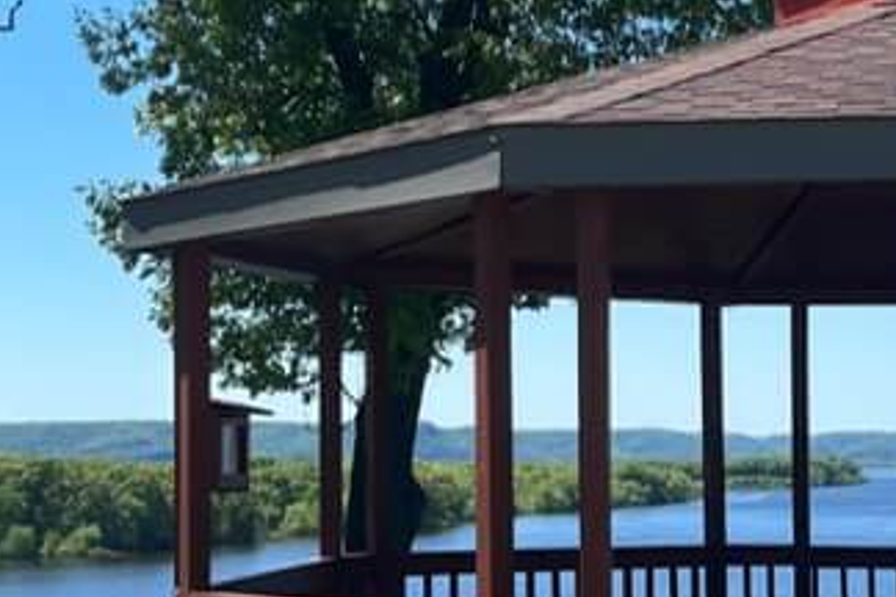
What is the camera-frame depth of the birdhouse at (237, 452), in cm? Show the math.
Edge pixels: (232, 402), (232, 492)
Actual span across the line of sight ≈ 34.5 cm
Span in pixels = 492 - 402 = 90 px
Focal length ≈ 2100 px
Distance = focal length × actual span / span in pixels = 2100 × 34.5 / 90 = 805.0 cm
